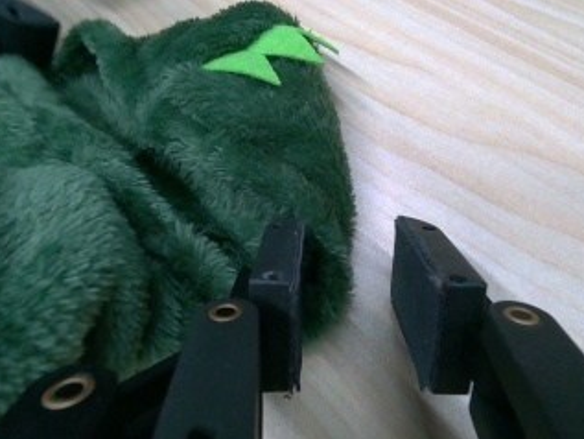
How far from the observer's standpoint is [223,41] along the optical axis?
0.338 ft

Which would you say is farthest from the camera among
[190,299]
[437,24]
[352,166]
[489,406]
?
[437,24]

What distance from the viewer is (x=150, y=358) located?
0.288 feet

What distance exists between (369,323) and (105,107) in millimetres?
96

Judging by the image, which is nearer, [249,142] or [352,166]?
[249,142]

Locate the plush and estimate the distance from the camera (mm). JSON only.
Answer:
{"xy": [102, 183], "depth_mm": 92}

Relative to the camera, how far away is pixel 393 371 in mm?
102

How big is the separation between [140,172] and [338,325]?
0.064 m

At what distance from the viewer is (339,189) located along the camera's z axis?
3.76 inches

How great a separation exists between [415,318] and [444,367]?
1.1 centimetres

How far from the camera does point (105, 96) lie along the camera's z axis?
11.8 cm

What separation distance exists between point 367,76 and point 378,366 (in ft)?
0.333

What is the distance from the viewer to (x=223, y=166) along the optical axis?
0.092 metres

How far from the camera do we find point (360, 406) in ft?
0.327

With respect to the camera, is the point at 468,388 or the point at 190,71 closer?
the point at 468,388

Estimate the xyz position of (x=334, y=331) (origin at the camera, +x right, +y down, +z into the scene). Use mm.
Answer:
(11, 30, 107)

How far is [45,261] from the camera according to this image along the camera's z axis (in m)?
0.079

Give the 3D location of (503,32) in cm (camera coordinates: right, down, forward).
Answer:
(8.1, -7.1, 14.8)
